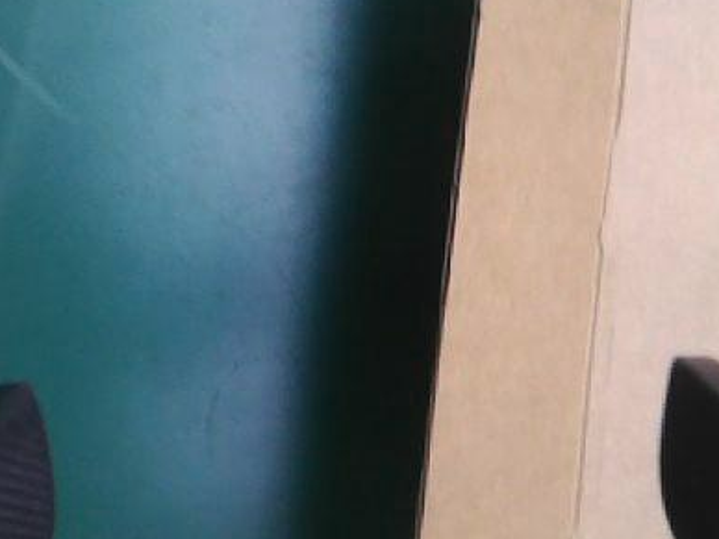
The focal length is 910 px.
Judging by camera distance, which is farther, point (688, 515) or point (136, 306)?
point (136, 306)

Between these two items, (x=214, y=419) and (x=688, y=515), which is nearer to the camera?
(x=688, y=515)

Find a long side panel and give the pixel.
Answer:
(527, 263)

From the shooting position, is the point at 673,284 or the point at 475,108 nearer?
the point at 475,108

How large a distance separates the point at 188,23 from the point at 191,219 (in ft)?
0.191

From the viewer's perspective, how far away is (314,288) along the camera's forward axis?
276 millimetres

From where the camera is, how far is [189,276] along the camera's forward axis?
265 millimetres

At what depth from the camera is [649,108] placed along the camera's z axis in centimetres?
30.4

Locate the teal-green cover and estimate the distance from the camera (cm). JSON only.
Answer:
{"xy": [130, 169], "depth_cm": 26.1}

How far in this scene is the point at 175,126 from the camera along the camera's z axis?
0.264 metres

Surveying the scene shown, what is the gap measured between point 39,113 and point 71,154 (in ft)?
0.047

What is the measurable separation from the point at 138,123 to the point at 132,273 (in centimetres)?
4.3

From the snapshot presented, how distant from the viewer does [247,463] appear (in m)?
0.271

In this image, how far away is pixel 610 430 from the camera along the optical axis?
11.97 inches

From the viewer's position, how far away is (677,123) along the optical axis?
0.307m

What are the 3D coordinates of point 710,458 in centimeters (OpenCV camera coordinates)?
(4.0, 2.1, 10.8)

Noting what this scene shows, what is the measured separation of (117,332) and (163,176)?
0.151ft

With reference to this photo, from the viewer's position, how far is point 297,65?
0.899 feet

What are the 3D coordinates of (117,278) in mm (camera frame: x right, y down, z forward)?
(-69, 3, 260)
